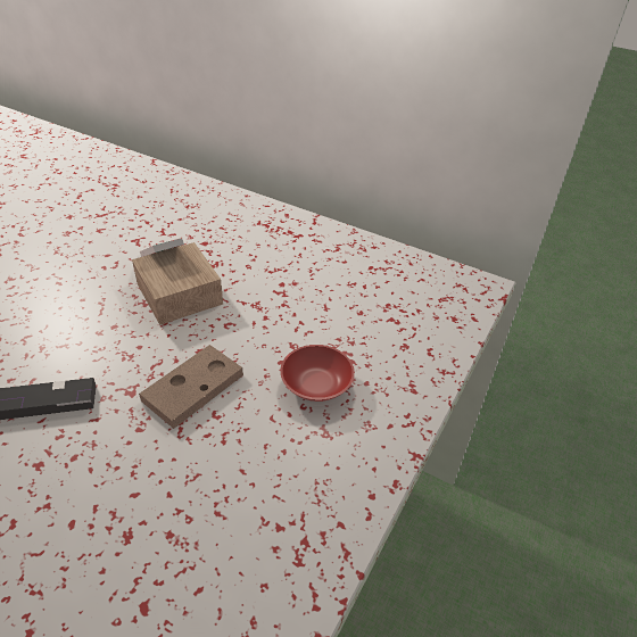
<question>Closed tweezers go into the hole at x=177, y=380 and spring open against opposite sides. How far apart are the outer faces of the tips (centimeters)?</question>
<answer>2</answer>
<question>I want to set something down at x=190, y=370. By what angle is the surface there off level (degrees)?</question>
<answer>0</answer>
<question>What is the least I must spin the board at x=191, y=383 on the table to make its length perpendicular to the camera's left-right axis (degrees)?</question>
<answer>38</answer>
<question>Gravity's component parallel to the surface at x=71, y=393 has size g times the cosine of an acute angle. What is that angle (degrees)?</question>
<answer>90</answer>
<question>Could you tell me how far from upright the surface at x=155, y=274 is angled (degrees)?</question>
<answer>90</answer>
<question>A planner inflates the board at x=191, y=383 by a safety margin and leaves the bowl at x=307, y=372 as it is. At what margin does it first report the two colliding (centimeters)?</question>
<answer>5</answer>
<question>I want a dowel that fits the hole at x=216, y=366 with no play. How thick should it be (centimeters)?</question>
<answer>2</answer>
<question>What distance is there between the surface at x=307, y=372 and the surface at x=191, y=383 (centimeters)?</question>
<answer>15</answer>
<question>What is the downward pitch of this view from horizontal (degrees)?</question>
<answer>42</answer>
